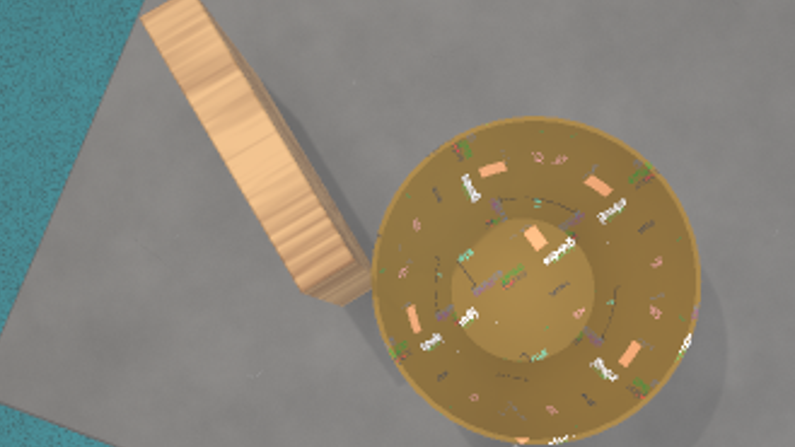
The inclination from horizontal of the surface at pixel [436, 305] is 64°.
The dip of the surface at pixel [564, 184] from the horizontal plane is 65°.
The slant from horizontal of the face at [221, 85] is 0°.
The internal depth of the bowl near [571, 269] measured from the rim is 7.2 cm.
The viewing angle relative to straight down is 11°.
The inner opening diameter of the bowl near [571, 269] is 14.0 cm.
